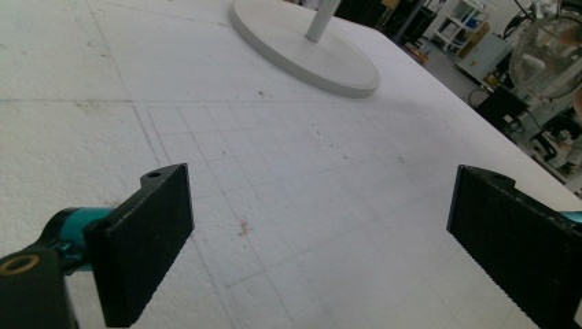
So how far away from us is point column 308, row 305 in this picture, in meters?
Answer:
0.141 m.
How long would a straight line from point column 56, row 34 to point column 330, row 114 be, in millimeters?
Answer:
213 mm.
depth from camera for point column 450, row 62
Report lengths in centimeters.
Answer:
377.3 cm.
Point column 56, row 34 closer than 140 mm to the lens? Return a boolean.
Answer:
False
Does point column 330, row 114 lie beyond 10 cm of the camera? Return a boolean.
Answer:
True
